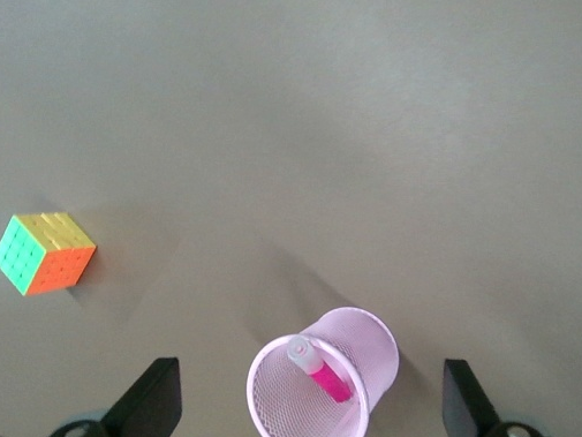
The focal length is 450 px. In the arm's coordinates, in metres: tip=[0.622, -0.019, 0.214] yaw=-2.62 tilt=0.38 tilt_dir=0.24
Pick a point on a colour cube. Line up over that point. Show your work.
Colour cube: at (44, 253)
Going straight down, the gripper lands at: (422, 296)
Error right in the image ≈ -0.359 m
Error up in the image ≈ 0.037 m
Image right, in the arm's axes = (cos(yaw), sin(yaw)) = (cos(-2.62), sin(-2.62)) = (-0.867, -0.498)
Image up, in the arm's axes = (-sin(yaw), cos(yaw)) = (0.498, -0.867)
Move = error right × image right + error up × image up = -0.359 × (-0.867, -0.498) + 0.037 × (0.498, -0.867) = (0.330, 0.147) m
Goal = tip + move = (0.622, -0.019) + (0.330, 0.147) = (0.952, 0.128) m
Length of the move = √(0.330² + 0.147²) = 0.361 m
Lined up already (within 0.02 m)? 0.361 ≥ 0.02, so no
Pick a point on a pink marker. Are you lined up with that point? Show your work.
Pink marker: at (322, 369)
Going straight down, the gripper lands at: (422, 296)
Error right in the image ≈ -0.058 m
Error up in the image ≈ -0.042 m
Image right, in the arm's axes = (cos(yaw), sin(yaw)) = (cos(-2.62), sin(-2.62)) = (-0.867, -0.498)
Image up, in the arm's axes = (-sin(yaw), cos(yaw)) = (0.498, -0.867)
Move = error right × image right + error up × image up = -0.058 × (-0.867, -0.498) + (-0.042) × (0.498, -0.867) = (0.029, 0.065) m
Goal = tip + move = (0.622, -0.019) + (0.029, 0.065) = (0.651, 0.046) m
Length of the move = √(0.029² + 0.065²) = 0.071 m
Lined up (within 0.02 m)? 0.071 ≥ 0.02, so no
